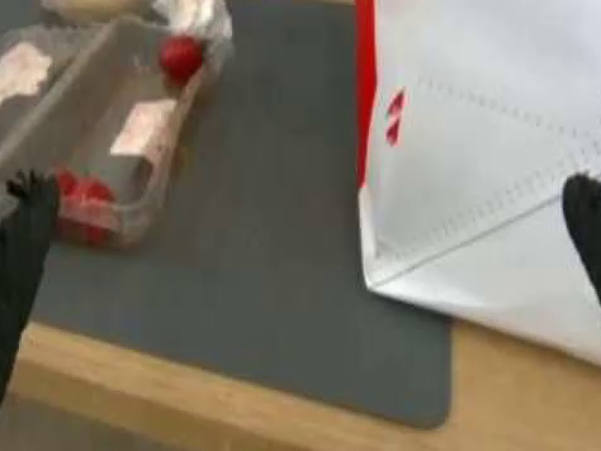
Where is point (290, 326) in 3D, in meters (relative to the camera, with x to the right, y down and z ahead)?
(-0.005, 0.039, 0.324)

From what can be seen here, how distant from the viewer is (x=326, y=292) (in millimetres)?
343

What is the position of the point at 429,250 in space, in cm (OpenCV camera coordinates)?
(6.5, 0.9, 32.0)

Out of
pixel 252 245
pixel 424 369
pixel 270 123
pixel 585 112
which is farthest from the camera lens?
pixel 270 123

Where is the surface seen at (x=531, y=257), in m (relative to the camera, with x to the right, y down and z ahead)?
(0.108, 0.011, 0.297)

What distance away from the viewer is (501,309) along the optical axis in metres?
0.313

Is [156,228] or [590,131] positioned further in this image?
[156,228]

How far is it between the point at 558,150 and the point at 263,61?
29.4cm

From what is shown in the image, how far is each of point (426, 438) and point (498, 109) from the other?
0.384 feet

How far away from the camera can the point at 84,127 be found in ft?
1.400

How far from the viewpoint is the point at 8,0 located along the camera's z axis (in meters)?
0.570

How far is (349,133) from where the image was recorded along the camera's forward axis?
45.4 centimetres

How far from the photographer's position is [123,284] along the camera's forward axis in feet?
1.100

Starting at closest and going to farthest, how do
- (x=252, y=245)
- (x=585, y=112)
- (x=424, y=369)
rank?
1. (x=585, y=112)
2. (x=424, y=369)
3. (x=252, y=245)

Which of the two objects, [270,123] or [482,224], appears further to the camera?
[270,123]

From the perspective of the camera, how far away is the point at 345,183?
41.1 centimetres

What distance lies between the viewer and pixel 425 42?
28.8 cm

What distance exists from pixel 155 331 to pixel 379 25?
0.536 ft

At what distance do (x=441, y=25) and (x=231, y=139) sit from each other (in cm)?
19.4

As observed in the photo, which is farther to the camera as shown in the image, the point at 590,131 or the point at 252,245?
the point at 252,245

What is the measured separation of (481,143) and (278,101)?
0.706 ft

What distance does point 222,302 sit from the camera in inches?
13.11

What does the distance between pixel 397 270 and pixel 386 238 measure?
0.014 meters
